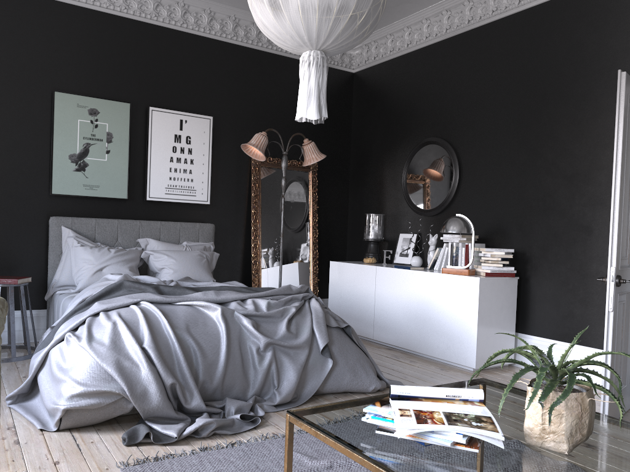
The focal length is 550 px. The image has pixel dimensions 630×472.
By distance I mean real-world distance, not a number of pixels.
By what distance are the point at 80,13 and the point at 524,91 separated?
15.2 feet

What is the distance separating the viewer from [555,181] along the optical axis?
5076mm

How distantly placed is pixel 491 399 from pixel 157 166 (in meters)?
4.93

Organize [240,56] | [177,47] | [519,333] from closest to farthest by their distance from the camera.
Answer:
[519,333] < [177,47] < [240,56]

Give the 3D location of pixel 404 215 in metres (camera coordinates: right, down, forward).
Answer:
(1.11, -0.39, 6.79)

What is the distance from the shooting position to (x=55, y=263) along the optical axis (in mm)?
5568

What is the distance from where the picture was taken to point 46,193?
5638 millimetres

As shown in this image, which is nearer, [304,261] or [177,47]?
[177,47]

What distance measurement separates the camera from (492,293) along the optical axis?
16.7 ft

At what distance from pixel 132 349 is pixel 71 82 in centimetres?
361

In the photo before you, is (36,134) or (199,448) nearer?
(199,448)

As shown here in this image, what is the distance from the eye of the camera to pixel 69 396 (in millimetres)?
3205

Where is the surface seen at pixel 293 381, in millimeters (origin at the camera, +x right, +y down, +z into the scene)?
(-151, 956, 3873)

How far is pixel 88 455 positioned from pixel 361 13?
2742mm

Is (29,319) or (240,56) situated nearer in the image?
(29,319)

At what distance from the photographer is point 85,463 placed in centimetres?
280

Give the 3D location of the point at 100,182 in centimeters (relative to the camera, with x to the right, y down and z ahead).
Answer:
(-231, -70, 588)

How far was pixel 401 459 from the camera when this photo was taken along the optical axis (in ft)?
5.30

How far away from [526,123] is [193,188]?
12.2 feet

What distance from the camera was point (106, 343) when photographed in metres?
3.39

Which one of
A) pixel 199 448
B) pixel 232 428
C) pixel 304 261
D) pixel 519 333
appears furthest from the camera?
pixel 304 261

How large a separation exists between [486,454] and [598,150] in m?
3.91

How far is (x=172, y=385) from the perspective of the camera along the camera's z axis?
3368mm
